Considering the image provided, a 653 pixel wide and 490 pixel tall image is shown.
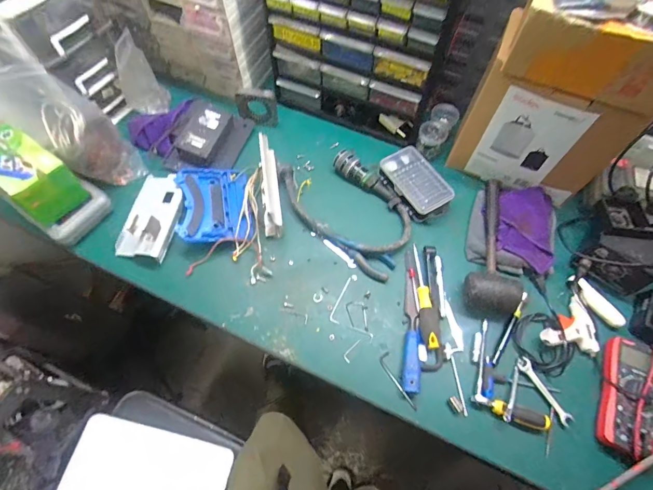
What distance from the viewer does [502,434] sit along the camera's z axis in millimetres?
600

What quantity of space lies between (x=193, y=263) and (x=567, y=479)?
746 millimetres

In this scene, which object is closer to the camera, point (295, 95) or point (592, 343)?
point (592, 343)

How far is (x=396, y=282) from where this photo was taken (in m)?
0.73

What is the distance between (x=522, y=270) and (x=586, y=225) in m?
0.16

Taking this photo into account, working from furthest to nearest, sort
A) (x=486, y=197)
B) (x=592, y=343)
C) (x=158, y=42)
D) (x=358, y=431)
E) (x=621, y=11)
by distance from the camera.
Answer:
(x=358, y=431), (x=158, y=42), (x=486, y=197), (x=592, y=343), (x=621, y=11)

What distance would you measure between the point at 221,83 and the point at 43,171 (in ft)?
1.40

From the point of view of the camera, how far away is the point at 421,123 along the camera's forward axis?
0.80m

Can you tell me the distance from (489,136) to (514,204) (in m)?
0.15

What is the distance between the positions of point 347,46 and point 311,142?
9.08 inches

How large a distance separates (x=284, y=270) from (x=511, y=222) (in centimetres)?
47.1

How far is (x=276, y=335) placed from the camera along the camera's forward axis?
672 millimetres

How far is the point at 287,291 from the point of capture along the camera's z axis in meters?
0.71

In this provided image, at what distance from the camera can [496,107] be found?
0.66 metres

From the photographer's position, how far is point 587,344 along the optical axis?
65.3 centimetres

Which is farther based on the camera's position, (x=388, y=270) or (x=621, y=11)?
(x=388, y=270)

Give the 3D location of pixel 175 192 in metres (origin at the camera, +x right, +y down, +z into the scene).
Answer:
(-0.320, -0.110, 0.768)

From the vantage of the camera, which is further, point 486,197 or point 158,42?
point 158,42

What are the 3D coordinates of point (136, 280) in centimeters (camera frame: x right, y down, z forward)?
(-37.7, 6.9, 72.0)

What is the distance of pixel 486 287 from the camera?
650mm

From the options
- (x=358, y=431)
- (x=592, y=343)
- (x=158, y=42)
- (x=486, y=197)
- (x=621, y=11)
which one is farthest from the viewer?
(x=358, y=431)

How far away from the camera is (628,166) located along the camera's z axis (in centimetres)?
69.1

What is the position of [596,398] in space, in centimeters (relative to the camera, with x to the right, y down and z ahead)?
(47.1, 26.8, 63.5)
